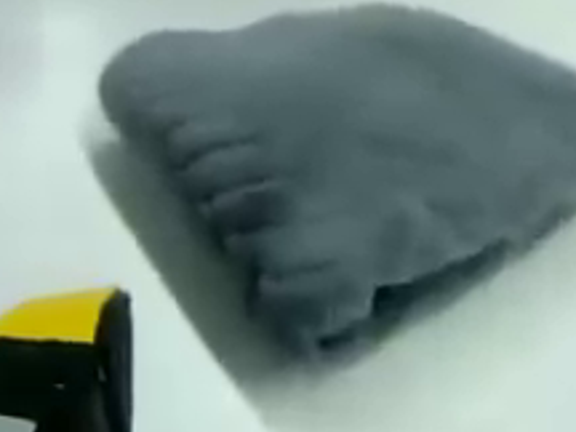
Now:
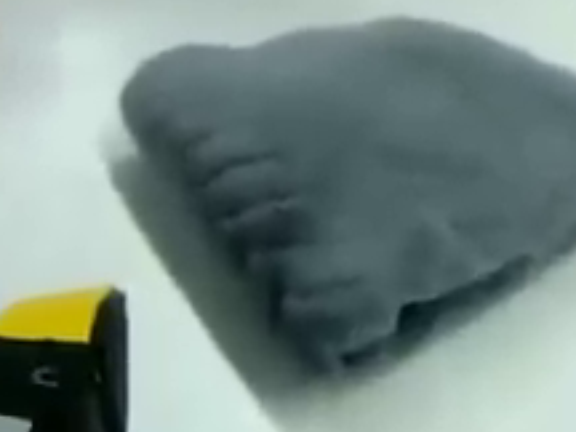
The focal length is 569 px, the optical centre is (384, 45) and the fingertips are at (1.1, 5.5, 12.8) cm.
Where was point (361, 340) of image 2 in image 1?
[337, 323]
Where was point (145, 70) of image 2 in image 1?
[124, 56]
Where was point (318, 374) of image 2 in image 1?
[295, 357]
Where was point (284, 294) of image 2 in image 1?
[260, 276]
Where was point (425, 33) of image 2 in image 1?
[405, 19]
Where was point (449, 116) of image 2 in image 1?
[428, 102]
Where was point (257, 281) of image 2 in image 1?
[236, 264]
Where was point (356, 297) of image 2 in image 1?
[330, 280]
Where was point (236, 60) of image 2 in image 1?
[216, 44]
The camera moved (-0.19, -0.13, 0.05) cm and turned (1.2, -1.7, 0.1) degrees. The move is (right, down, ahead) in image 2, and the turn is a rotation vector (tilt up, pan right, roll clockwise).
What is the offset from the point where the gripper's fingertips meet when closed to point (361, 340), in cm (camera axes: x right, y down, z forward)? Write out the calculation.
In image 1: (337, 323)
Lens distortion: too large to triangulate
Depth by eye ~ 13.8 cm
Right of the camera ~ -0.6 cm
Down from the camera ~ 7.9 cm
From the fingertips = (right, down, depth) - fingertips = (-0.6, 7.9, 13.8) - (1.1, 5.5, 12.8) = (-1.7, 2.4, 1.0) cm
Would the fingertips close on that exact spot? no
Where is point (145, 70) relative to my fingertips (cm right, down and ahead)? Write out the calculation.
In image 1: (124, 56)
Lens distortion: too large to triangulate
Depth by eye ~ 24.0 cm
Right of the camera ~ -10.8 cm
Down from the camera ~ 1.1 cm
From the fingertips = (right, down, depth) - fingertips = (-10.8, 1.1, 24.0) - (1.1, 5.5, 12.8) = (-11.9, -4.4, 11.2) cm
Would the fingertips close on that exact spot? no
